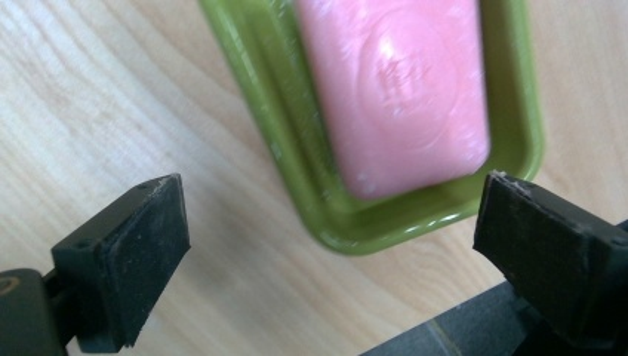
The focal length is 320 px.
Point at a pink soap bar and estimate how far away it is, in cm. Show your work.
Pixel: (397, 89)
Edge pixels: (321, 100), (485, 86)
Size in the image = √((485 − 321)² + (100 − 86)²) = 165 px
Real size ≈ 5.4 cm
Depth = focal length × real size ÷ size in the image = 320 × 5.4 ÷ 165 = 10.5 cm
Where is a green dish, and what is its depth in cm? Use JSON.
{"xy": [296, 184], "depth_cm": 11.7}
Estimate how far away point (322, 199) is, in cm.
13.9
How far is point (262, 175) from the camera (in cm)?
15.2
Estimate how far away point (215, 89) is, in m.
0.137
